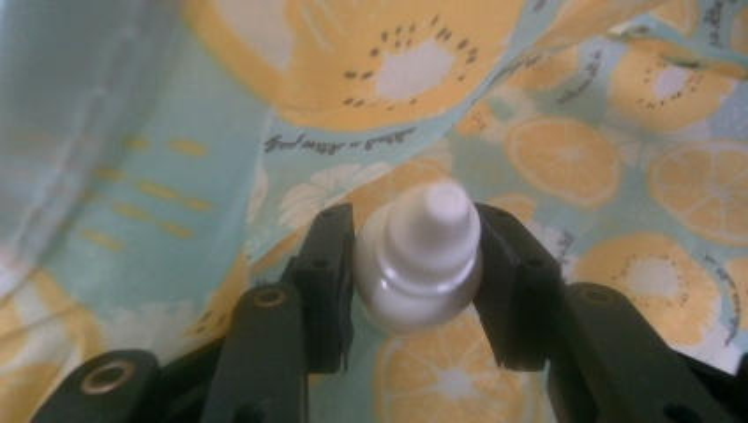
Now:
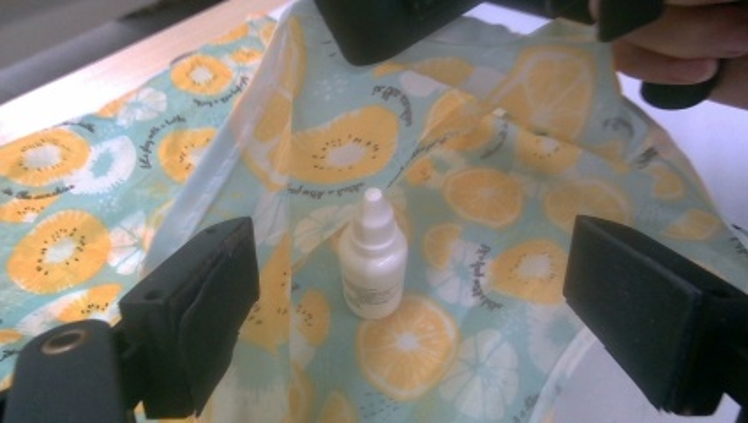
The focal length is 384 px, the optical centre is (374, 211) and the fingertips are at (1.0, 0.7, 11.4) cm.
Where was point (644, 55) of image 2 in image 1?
out of view
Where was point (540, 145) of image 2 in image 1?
[650, 87]
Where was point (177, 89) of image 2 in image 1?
out of view
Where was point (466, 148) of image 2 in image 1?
[537, 88]
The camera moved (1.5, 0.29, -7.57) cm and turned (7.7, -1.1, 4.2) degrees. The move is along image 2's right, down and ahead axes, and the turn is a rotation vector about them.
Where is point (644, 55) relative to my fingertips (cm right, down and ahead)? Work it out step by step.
Match in image 1: out of view, so can't triangulate
Estimated depth ≈ 16.2 cm
Right of the camera ≈ 11.5 cm
Down from the camera ≈ -6.7 cm
From the fingertips = (right, down, depth) − fingertips = (11.5, -6.7, 16.2) − (1.0, 0.7, 11.4) = (10.5, -7.4, 4.8) cm
Would the fingertips close on that exact spot? no
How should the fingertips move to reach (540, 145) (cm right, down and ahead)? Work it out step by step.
Match in image 1: (650, 87)
Lens distortion: small
Corrected for the turn = (650, 87) rotated by (-7.7, 1.1, -4.2) degrees = (643, 121)
Shift in x = 643 − 540 = 103 px
Pixels from centre = 643 − 374 = 269 px
Depth = (focal length × move right − pixels from centre × move ahead) / shift = (384 × 1.5 − 269 × (-7.57)) / 103 = (576 − (-2036.33)) / 103 = 2612.33 / 103 = 25.4 cm
Right of the camera = (x − centre x) × depth / focal length = (540 − 374) × 25.4 / 384 = 11.0 cm
Down from the camera = (y − centre y) × depth / focal length = (145 − 211) × 25.4 / 384 = -4.4 cm
From the fingertips = (right, down, depth) − fingertips = (11.0, -4.4, 25.4) − (1.0, 0.7, 11.4) = (10.0, -5.1, 14.0) cm
Would the fingertips close on that exact spot? no
